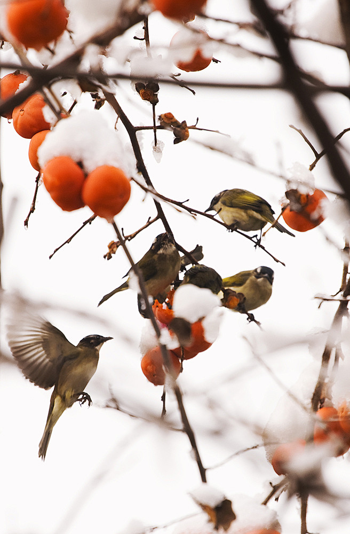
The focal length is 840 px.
Input: Camera-to-thin twig @ 205,215 range in inches? Digits only.
Output: 43.7
Input: What's the depth of the cluster of persimmons @ 175,353 in this frame in inches? Digits only.
Output: 43.8
Input: Which is closest to the camera between the spot at pixel 311,201 and the spot at pixel 95,134?
Output: spot at pixel 95,134
Input: Let me know the depth of the spot at pixel 31,119. In inches, please. Digits only.
Output: 42.2
Input: How far is the spot at pixel 156,371 from where the picture was taken in inches? Digits only.
Output: 44.4
